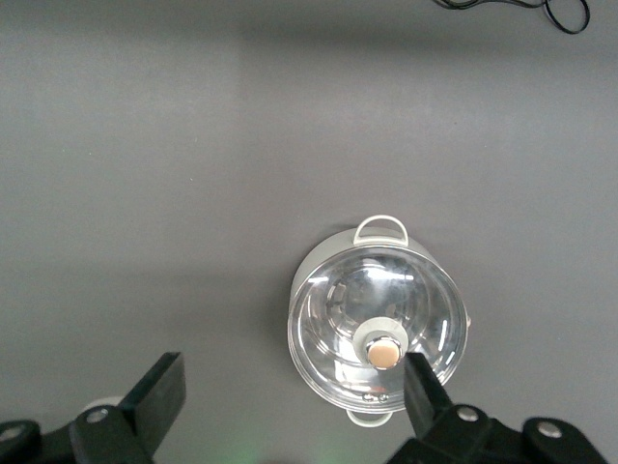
**is point (547, 126) behind point (407, 369) depth-wise
(a) Yes (b) No**
(a) Yes

**Does point (49, 222) or the grey pot @ (378, 330) sit farther from the camera?
(a) point (49, 222) (b) the grey pot @ (378, 330)**
(a) point (49, 222)

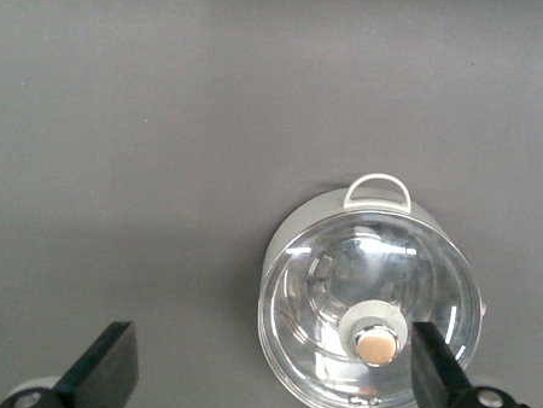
**is the stockpot @ (371, 304) behind point (478, 211) depth-wise
(a) No (b) Yes**
(a) No

**Does point (267, 342) or point (109, 179) sit farther from the camera?
(a) point (267, 342) (b) point (109, 179)**
(b) point (109, 179)

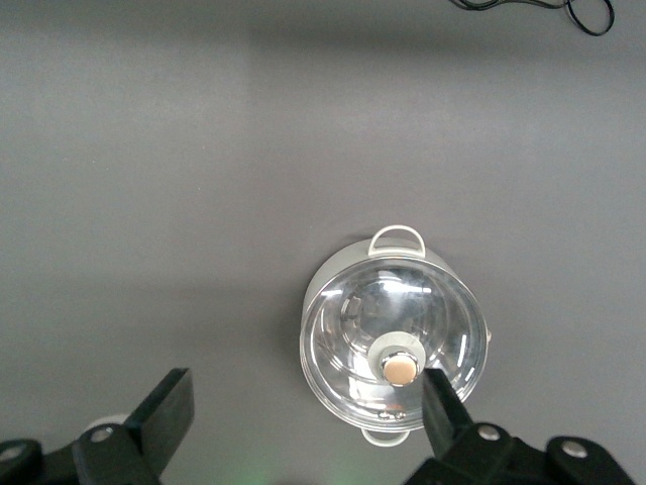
**is point (524, 445) behind point (26, 319) depth-wise
(a) Yes (b) No**
(b) No

